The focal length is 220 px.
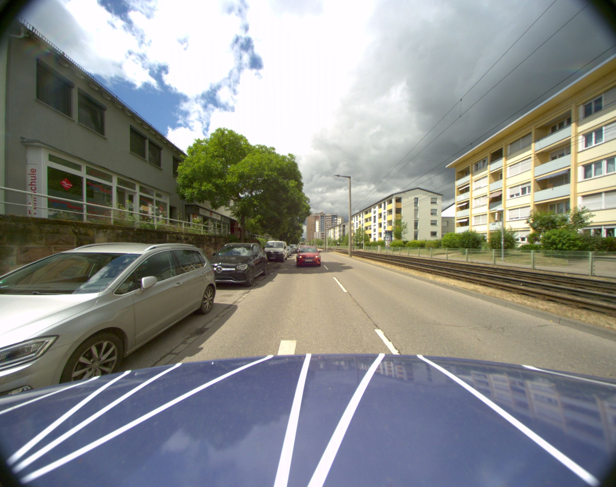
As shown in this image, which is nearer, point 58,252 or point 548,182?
point 58,252

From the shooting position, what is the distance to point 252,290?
26.7 feet

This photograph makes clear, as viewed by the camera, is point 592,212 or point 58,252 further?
point 592,212

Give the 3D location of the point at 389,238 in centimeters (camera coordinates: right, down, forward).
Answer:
(1612, -145, 4356)

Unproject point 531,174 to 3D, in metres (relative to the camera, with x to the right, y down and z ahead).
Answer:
(23.89, -7.67, 23.28)

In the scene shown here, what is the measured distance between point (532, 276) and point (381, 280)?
8.15 metres

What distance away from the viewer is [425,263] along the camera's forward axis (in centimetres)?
1800

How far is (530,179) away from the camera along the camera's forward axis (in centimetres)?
2336

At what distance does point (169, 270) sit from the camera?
3.85m

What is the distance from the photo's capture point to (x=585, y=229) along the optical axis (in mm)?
18416

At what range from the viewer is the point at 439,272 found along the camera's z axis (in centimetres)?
1328

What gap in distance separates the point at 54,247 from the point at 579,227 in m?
28.9

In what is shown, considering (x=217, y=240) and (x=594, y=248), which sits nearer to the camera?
(x=217, y=240)

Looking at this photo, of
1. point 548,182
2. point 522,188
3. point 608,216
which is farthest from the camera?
point 522,188

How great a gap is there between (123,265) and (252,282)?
5167mm

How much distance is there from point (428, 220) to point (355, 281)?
51.7m

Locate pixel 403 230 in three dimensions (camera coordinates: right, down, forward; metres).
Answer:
(19.79, -3.28, 45.61)

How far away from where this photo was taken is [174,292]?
3.64 m

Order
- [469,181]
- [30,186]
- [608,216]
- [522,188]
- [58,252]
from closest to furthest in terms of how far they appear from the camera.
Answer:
1. [58,252]
2. [30,186]
3. [608,216]
4. [522,188]
5. [469,181]

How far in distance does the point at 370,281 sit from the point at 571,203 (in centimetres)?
2350

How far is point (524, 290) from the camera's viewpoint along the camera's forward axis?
7.88 m

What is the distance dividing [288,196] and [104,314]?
9.52m

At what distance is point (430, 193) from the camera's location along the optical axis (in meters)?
52.4
